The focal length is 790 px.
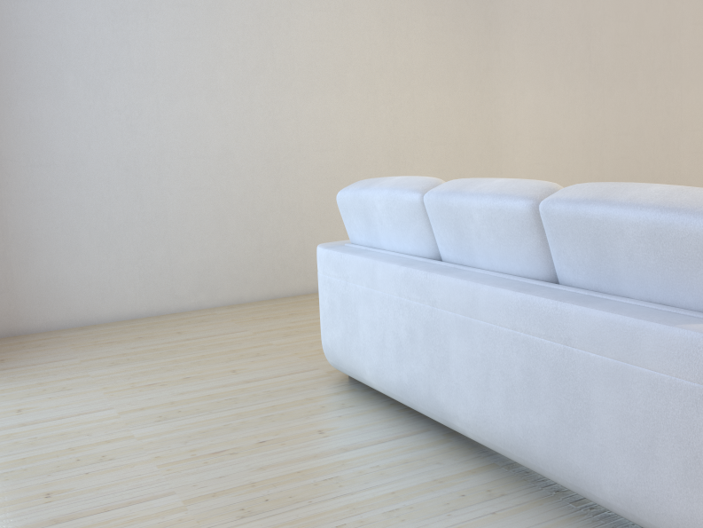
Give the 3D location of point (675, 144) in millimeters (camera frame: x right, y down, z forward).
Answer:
(2767, -1024, 6737)

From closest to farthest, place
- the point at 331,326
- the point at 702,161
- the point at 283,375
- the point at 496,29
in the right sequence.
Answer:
the point at 331,326
the point at 283,375
the point at 496,29
the point at 702,161

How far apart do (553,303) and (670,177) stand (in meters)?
5.29

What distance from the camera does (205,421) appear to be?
114 inches

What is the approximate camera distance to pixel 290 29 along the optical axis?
16.4ft

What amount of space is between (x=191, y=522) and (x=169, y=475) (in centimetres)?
34

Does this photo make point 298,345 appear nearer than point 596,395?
No

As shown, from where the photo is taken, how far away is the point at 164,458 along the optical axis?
2.58m

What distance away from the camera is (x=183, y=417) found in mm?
2959

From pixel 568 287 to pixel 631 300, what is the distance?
0.22m

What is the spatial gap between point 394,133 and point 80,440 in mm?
3310

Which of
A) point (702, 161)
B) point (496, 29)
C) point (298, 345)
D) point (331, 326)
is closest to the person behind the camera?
point (331, 326)

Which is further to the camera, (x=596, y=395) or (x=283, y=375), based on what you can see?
(x=283, y=375)

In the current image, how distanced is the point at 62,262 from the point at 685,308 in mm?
3617

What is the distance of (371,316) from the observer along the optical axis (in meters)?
2.90

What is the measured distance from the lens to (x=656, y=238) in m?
1.81

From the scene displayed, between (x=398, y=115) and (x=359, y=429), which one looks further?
(x=398, y=115)

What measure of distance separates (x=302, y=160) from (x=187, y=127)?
79 centimetres

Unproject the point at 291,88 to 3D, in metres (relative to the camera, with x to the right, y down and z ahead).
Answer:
(-0.39, -1.13, 5.04)

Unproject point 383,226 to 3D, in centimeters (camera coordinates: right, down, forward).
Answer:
(12, -14, 296)

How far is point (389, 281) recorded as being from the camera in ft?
9.04

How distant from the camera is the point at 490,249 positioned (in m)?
2.41

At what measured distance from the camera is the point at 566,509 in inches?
83.0
